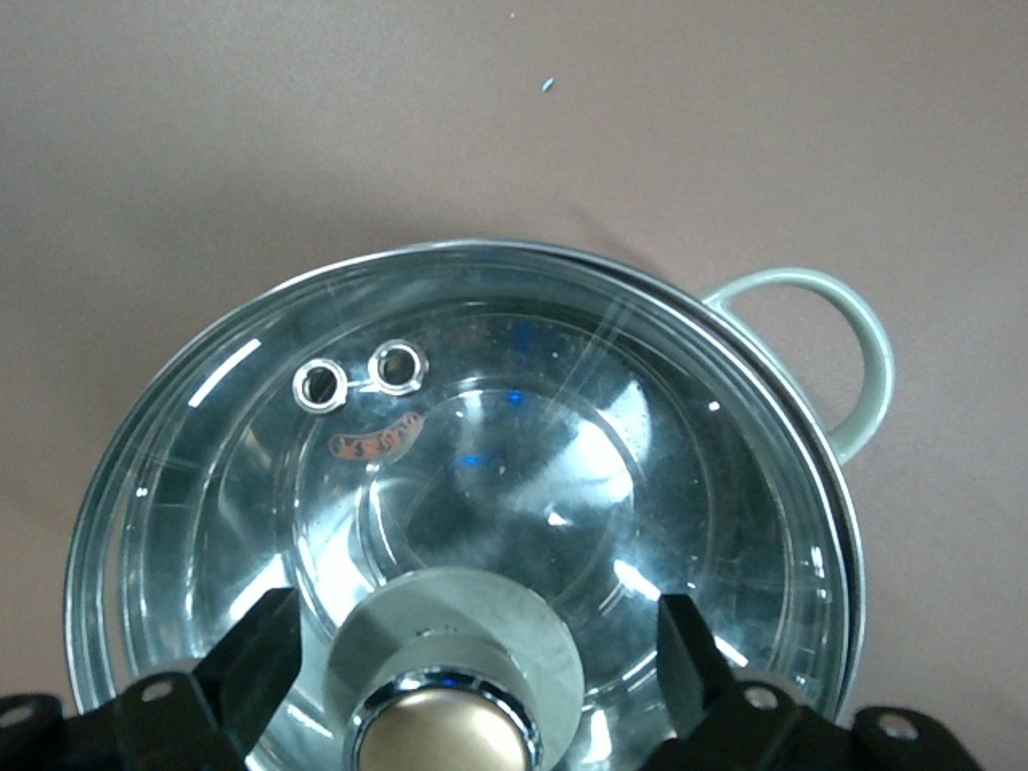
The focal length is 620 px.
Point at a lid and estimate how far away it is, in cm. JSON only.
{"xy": [455, 368], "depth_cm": 23.0}
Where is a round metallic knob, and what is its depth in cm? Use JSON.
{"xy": [440, 730], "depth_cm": 13.1}
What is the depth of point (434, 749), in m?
0.131
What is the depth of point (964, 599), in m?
0.337
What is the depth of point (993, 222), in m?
0.308
